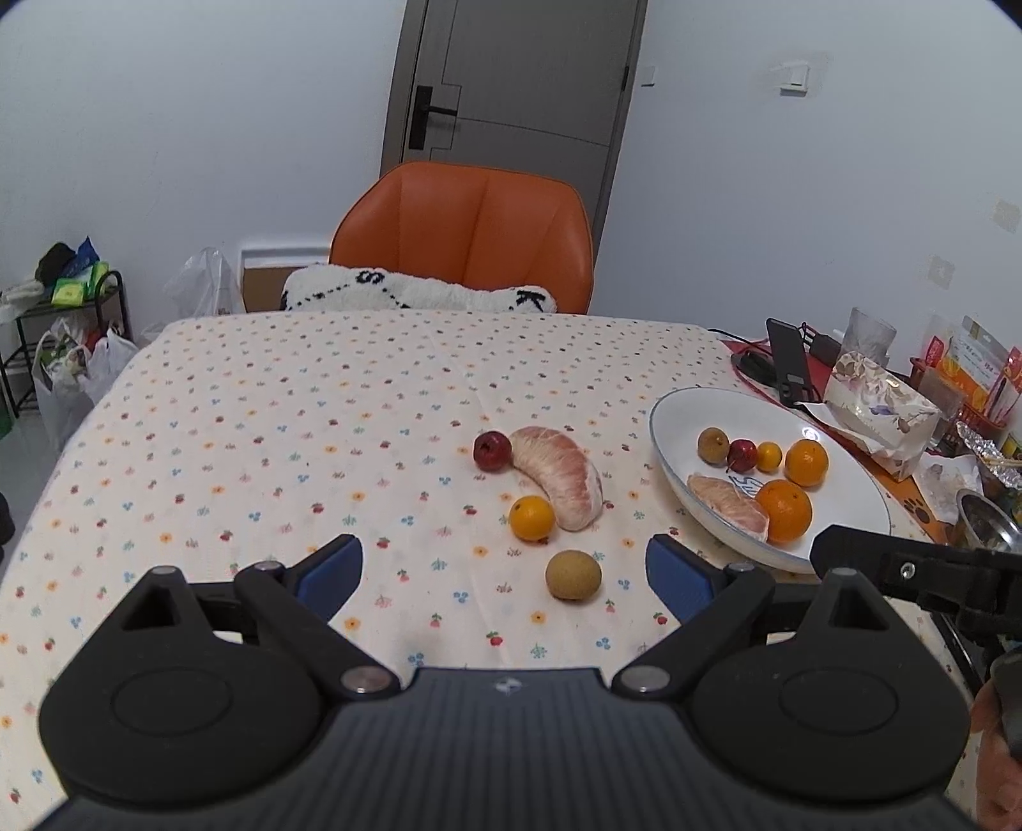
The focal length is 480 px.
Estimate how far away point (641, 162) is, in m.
1.492
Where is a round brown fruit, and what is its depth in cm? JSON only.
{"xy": [711, 445], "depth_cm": 33.5}
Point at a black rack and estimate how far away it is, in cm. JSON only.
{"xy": [108, 295], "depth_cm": 118.9}
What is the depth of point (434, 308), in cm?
76.2
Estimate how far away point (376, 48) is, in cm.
117.2
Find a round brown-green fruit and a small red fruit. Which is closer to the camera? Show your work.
Round brown-green fruit: at (573, 573), depth ≈ 22.0 cm
Small red fruit: at (491, 451), depth ≈ 30.0 cm
Compare the depths: 22.0 < 30.0
Answer: round brown-green fruit
